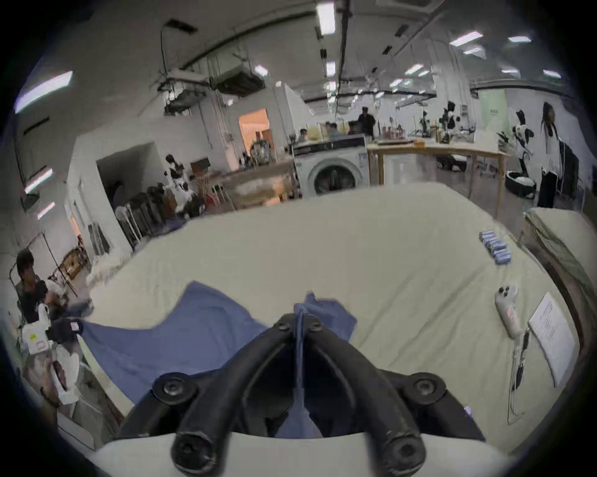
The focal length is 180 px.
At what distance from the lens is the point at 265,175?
158.3 centimetres

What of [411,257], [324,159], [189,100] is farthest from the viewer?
[189,100]

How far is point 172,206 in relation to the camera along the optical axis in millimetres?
4166

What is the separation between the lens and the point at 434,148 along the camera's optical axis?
105.1cm

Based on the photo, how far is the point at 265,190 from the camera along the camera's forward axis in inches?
77.89

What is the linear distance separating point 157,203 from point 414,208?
17.916 feet

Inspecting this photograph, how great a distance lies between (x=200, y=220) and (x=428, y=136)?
2.244 m

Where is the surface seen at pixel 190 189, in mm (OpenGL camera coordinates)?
(-2514, 1137, -3510)

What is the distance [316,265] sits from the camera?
0.497 m

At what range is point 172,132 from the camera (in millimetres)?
3914

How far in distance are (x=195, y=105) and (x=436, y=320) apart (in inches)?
298.00

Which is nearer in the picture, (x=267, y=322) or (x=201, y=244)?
(x=267, y=322)

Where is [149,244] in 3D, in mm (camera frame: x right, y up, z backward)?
(-1107, -42, -1004)

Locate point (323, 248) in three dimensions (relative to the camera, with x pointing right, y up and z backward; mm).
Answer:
(80, -32, -554)

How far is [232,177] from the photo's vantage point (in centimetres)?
158.0

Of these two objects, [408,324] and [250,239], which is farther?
[250,239]

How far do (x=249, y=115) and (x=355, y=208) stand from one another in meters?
6.599

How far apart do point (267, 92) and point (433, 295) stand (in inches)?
273.10

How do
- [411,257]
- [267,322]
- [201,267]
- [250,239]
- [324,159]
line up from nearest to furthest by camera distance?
[267,322] < [411,257] < [201,267] < [250,239] < [324,159]

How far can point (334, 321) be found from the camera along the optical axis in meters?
0.310

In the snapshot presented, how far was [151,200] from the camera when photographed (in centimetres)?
371.1

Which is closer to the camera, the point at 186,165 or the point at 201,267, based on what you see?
the point at 201,267

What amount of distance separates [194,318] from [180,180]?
405.7 centimetres
